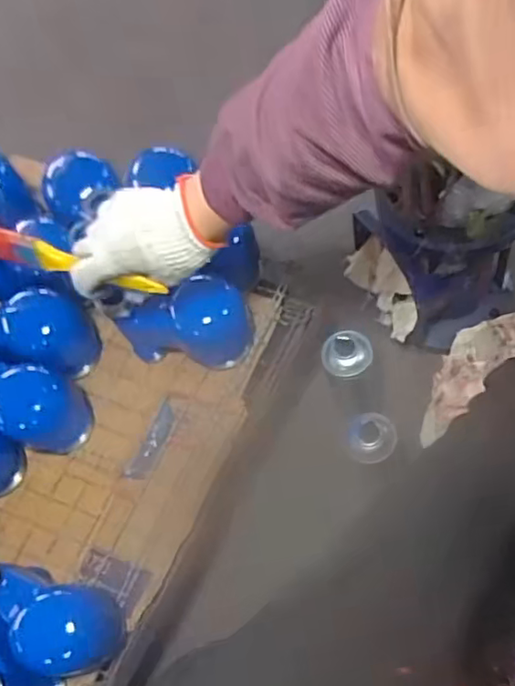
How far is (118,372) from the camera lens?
77.8cm

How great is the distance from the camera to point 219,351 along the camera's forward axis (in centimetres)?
71.7

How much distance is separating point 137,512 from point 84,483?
2.89 inches

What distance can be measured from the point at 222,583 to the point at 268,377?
0.279 metres

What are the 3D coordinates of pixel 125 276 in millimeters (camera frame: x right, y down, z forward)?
(-111, -42, 605)

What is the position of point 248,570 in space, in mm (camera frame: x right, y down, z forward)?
(-12, 306, 705)

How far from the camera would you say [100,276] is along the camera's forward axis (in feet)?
1.965

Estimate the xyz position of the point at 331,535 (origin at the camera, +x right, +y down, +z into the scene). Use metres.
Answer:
(0.101, 0.271, 0.730)

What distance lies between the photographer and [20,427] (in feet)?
2.247

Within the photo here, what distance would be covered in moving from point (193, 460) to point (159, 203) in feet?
0.941

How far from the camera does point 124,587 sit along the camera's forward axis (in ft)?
2.073

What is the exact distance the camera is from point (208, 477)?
27.97 inches

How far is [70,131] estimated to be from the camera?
1745mm

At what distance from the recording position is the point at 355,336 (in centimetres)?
69.1

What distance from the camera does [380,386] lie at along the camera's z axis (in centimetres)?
81.6
